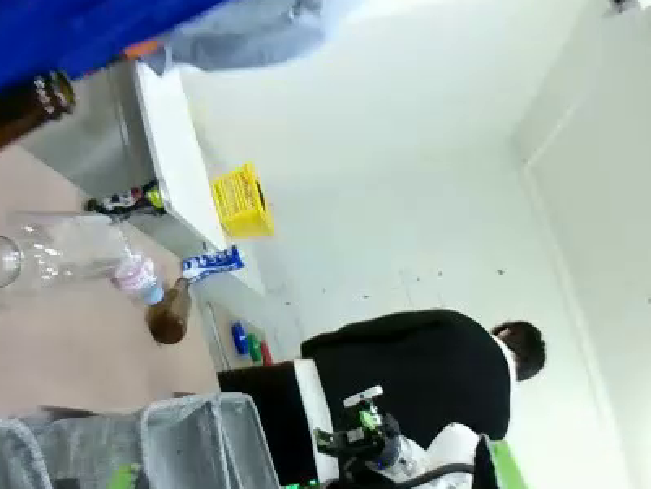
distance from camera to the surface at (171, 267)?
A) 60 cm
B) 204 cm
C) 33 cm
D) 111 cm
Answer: D
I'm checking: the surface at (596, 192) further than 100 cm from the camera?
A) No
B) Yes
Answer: B
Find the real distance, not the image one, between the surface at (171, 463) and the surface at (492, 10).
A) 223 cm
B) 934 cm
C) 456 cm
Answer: A
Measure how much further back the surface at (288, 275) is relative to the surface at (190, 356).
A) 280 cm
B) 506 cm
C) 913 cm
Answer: A
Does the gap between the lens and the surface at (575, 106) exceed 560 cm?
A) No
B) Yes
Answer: A
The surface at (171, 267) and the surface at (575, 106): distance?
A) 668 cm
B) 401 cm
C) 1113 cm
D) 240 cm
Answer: D
